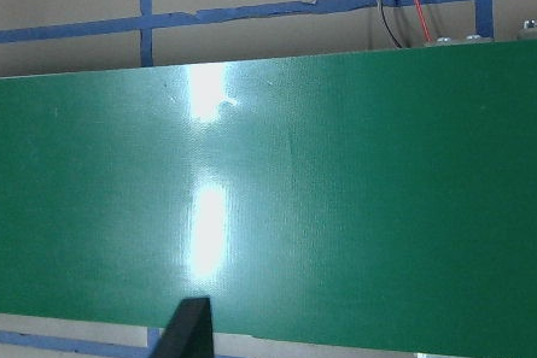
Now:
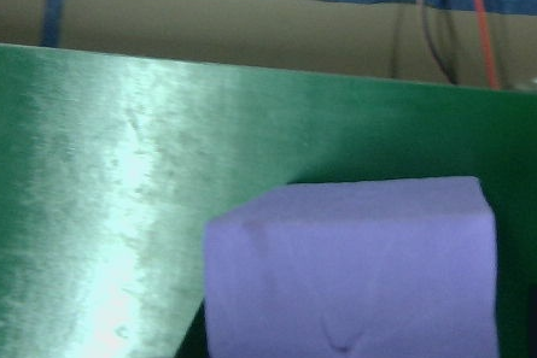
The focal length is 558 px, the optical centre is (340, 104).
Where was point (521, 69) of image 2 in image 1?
[453, 38]
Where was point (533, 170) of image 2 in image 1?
[438, 92]
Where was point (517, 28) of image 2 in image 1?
[446, 11]
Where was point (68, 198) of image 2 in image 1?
[177, 153]
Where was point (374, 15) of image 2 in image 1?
[353, 17]
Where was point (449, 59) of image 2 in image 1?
[405, 39]
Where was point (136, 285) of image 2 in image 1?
[223, 197]
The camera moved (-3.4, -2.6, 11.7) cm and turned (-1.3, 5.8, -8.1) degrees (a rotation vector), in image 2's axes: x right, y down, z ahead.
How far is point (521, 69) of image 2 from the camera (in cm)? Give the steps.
Same point in image 1: (453, 38)
Lens distortion: small
Corrected for the turn = (453, 38) rotated by (1.3, -5.8, 8.1) degrees = (404, 39)
Shift in x = 404 - 521 = -117 px
Pixels from centre = 404 - 340 = 64 px
Depth = (focal length * move right - pixels from centre * move ahead) / shift = (558 * (-3.4) - 64 * 11.7) / (-117) = (-1897.2 - 748.8) / (-117) = -2646 / (-117) = 22.6 cm
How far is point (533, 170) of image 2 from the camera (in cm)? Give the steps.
Same point in image 1: (438, 92)
Lens distortion: small
Corrected for the turn = (438, 92) rotated by (1.3, -5.8, 8.1) degrees = (382, 89)
Shift in x = 382 - 533 = -151 px
Pixels from centre = 382 - 340 = 42 px
Depth = (focal length * move right - pixels from centre * move ahead) / shift = (558 * (-3.4) - 42 * 11.7) / (-151) = (-1897.2 - 491.4) / (-151) = -2388.6 / (-151) = 15.8 cm
